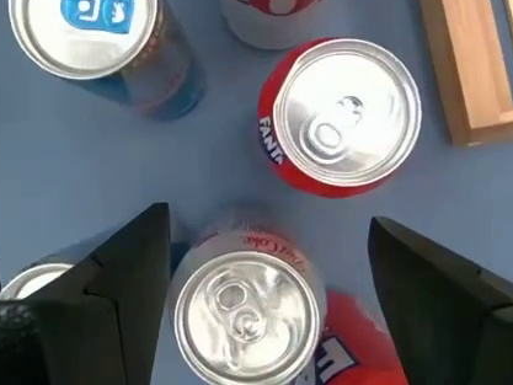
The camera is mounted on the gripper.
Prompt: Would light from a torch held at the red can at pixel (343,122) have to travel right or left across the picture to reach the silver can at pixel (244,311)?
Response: Left

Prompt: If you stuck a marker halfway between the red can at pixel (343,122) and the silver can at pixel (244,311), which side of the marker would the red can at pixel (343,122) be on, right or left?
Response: Right

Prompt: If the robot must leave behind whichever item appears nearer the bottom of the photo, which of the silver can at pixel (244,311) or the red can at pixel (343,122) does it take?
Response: The red can

